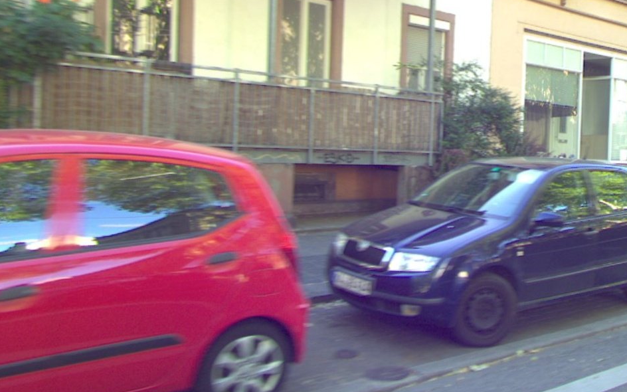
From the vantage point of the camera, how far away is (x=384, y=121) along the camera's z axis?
10.4 metres

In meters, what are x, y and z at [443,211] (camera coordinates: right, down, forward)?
(1.12, 0.13, 5.61)

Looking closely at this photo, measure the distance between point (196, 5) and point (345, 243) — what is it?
590 centimetres

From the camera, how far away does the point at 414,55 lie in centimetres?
1252

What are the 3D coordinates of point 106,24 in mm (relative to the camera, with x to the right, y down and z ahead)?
(-2791, -2278, 9568)

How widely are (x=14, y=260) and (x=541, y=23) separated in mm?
13283

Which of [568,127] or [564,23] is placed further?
[568,127]

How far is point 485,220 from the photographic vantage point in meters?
5.25

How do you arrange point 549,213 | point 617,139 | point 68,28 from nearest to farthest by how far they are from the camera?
1. point 549,213
2. point 68,28
3. point 617,139

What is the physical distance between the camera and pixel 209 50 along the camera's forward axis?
10.4 metres

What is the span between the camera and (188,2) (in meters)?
10.1

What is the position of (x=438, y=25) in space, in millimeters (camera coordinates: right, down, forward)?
(2451, -3236, 12671)

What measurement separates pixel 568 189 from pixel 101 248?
4441 millimetres

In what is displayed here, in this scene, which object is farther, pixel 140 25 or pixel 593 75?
pixel 593 75

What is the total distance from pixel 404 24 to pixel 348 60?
1451mm

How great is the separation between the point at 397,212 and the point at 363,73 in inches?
250

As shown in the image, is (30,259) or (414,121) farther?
(414,121)

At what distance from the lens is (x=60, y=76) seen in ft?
26.1

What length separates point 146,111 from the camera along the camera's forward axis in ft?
27.7

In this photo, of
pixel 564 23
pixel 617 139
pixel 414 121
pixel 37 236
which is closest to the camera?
pixel 37 236

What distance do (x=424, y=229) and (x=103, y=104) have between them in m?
4.64

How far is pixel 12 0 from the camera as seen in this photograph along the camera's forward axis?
26.6ft

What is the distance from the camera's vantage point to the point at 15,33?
7400 millimetres
